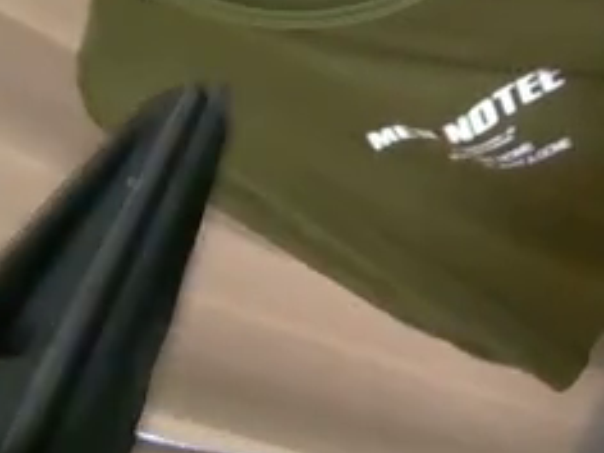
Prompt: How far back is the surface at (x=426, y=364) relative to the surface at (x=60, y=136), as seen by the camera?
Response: 0.223 meters

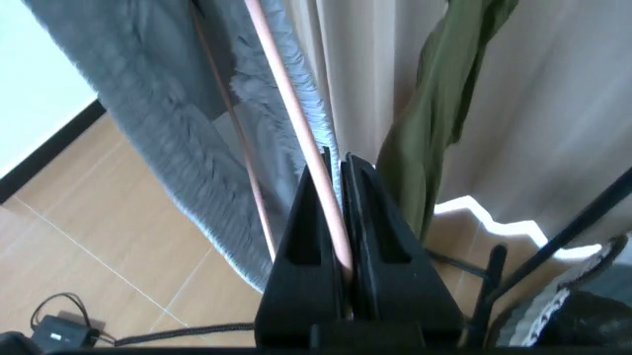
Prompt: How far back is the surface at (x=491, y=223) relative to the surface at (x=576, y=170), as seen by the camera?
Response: 0.356 meters

